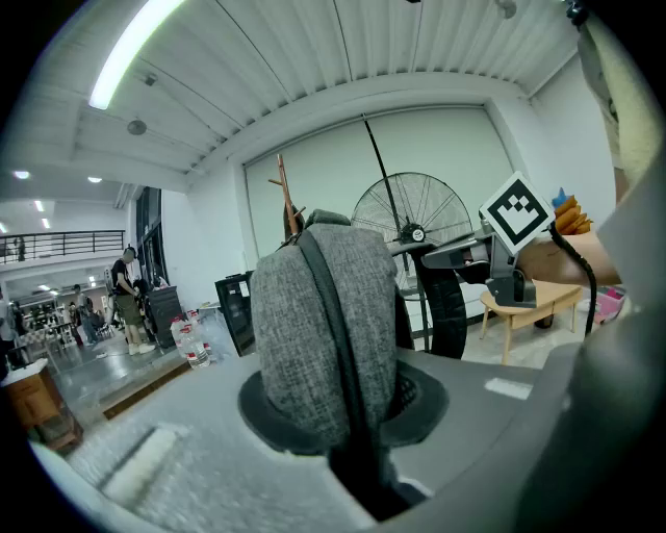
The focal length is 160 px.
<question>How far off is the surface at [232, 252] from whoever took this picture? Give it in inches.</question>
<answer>Somewhere near 71.5 inches.</answer>
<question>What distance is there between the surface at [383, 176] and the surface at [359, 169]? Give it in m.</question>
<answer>0.281 metres or so.</answer>
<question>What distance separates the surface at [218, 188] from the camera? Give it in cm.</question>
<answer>180.2 centimetres, roughly.</answer>
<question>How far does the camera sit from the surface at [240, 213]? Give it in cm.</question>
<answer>Roughly 178.4 centimetres.</answer>
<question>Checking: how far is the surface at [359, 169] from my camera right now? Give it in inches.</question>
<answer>63.0 inches.</answer>
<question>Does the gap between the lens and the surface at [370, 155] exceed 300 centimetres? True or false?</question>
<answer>false</answer>
